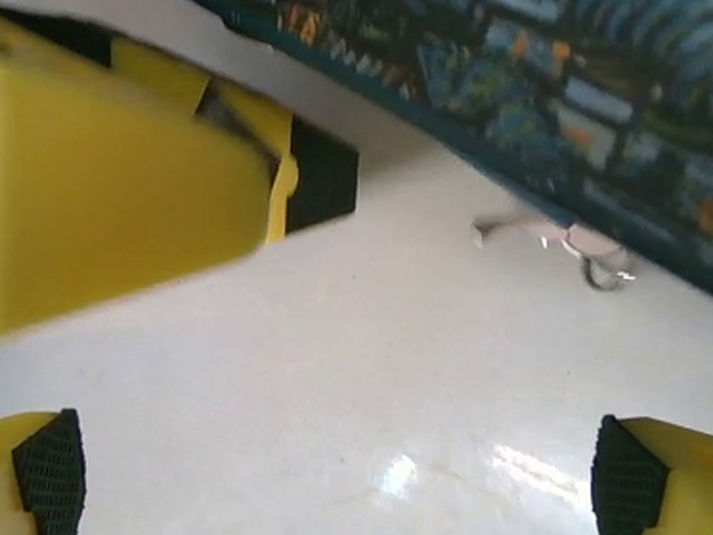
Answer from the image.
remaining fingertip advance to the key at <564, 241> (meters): 0.05
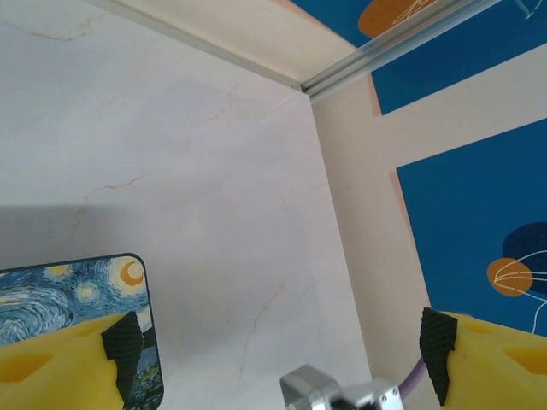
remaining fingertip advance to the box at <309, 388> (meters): 0.07
